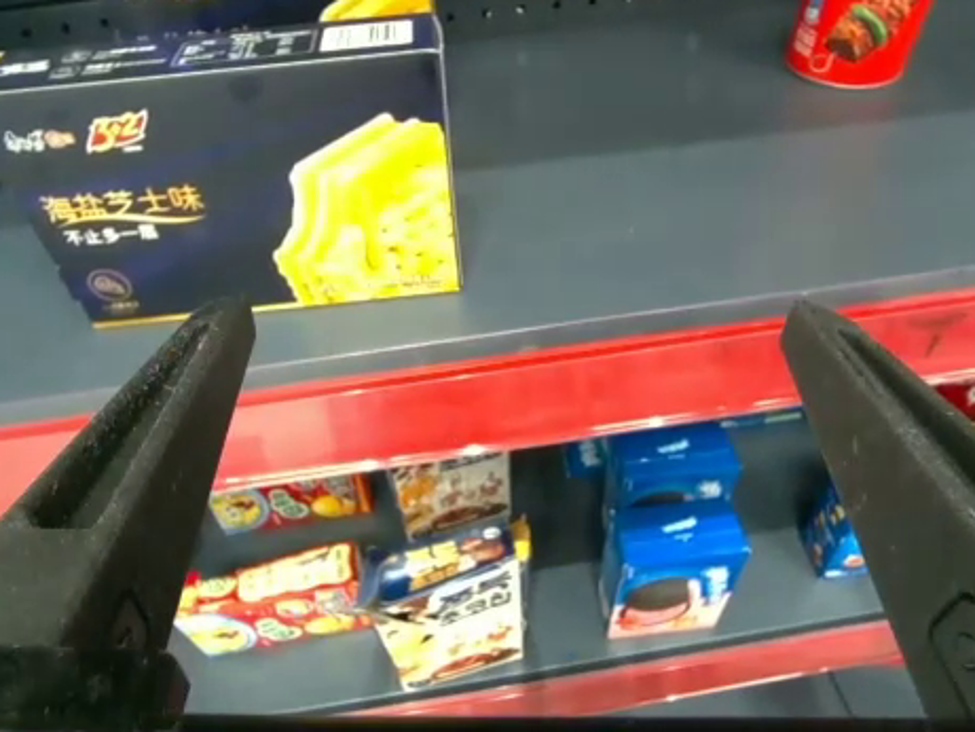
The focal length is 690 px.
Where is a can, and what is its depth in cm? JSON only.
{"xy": [866, 5], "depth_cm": 36.3}
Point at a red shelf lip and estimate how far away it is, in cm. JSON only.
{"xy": [624, 383], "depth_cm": 27.3}
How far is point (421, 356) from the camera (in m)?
0.267
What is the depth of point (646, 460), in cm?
55.8
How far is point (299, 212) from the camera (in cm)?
25.3
